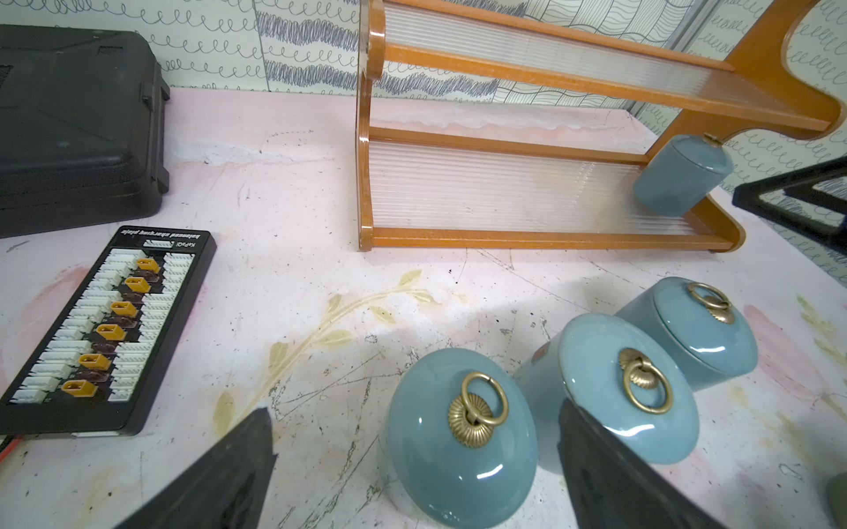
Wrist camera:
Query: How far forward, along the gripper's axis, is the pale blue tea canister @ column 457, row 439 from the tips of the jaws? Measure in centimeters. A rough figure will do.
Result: 2 centimeters
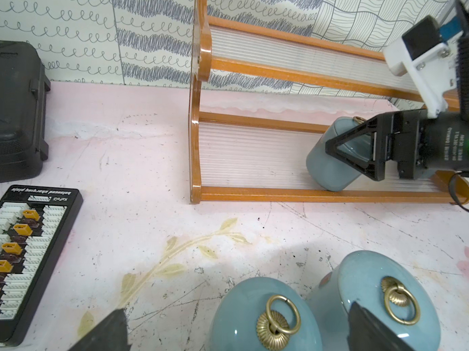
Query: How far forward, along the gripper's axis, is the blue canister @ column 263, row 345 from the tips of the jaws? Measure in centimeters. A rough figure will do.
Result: 2 centimeters
